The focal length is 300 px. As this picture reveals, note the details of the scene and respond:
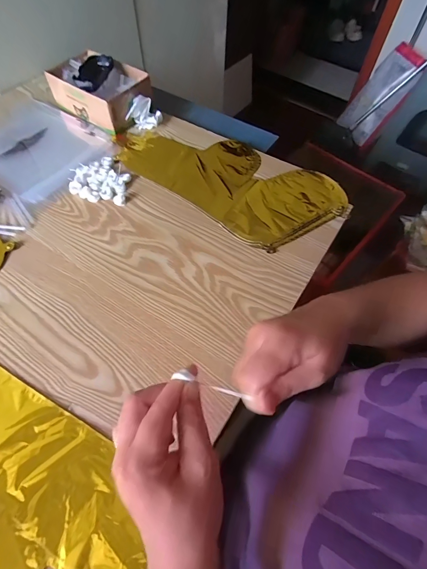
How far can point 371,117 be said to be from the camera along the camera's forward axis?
183.5 cm

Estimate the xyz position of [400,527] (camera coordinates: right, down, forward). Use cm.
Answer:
(10.7, 13.9, 17.4)

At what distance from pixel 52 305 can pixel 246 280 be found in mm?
280

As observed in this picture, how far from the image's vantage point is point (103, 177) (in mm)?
555

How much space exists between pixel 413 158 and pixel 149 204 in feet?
6.101

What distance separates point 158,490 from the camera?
0.186m

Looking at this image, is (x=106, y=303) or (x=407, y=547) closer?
(x=407, y=547)

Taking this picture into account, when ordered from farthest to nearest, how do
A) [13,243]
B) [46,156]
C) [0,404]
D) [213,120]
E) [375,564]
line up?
1. [213,120]
2. [46,156]
3. [13,243]
4. [0,404]
5. [375,564]

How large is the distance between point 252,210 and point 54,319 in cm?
34.4

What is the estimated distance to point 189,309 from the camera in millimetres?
427

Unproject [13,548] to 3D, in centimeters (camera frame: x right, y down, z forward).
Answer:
(-19.1, 25.2, 29.1)

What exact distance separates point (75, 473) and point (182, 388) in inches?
7.87

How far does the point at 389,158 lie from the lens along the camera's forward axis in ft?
5.749

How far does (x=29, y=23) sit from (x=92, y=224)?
2.700 feet

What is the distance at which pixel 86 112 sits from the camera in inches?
25.03

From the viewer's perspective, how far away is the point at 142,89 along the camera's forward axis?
0.617 metres

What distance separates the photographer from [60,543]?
0.291m

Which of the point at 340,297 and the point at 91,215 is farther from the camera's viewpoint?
the point at 91,215

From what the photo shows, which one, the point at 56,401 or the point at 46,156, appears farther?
the point at 46,156

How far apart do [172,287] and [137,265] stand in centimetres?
6.9

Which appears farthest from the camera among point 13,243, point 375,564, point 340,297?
point 13,243

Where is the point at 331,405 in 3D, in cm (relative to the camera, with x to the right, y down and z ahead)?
(11.1, 11.4, 28.6)

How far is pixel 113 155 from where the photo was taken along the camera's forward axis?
59.8cm
